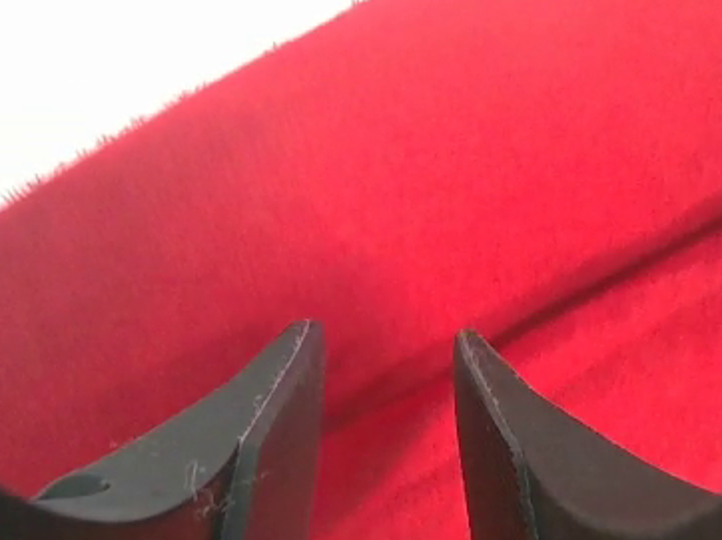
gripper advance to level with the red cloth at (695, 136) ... 6.0 centimetres.
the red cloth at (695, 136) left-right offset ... 7.5 centimetres to the right.
